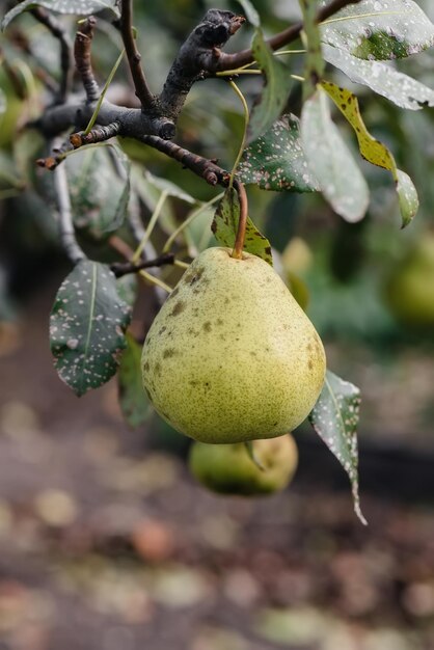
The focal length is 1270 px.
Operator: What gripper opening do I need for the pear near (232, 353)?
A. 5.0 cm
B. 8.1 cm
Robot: B.
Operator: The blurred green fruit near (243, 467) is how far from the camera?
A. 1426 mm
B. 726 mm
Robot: B.
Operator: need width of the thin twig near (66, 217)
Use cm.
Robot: 0.7 cm
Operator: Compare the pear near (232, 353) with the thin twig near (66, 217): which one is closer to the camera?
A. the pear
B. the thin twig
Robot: A.
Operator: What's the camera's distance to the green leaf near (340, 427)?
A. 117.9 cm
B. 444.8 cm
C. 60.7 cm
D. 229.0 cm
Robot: C.
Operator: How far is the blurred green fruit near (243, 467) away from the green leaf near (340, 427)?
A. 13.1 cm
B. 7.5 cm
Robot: A.
